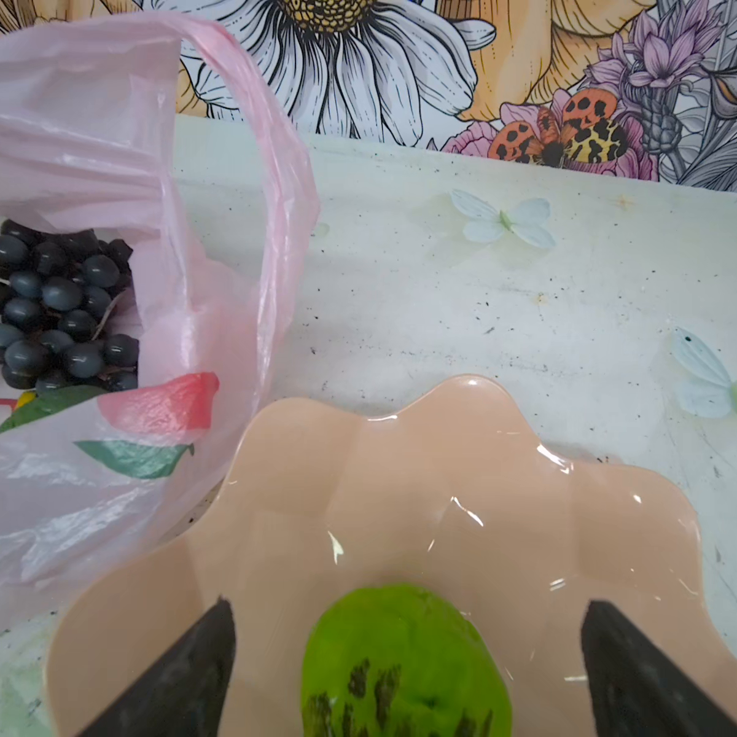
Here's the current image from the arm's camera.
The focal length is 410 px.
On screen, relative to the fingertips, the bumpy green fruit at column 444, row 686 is lower.
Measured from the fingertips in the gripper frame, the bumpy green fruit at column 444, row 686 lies 0 inches right, 2 inches down and 1 inch forward.
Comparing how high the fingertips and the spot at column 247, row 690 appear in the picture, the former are higher.
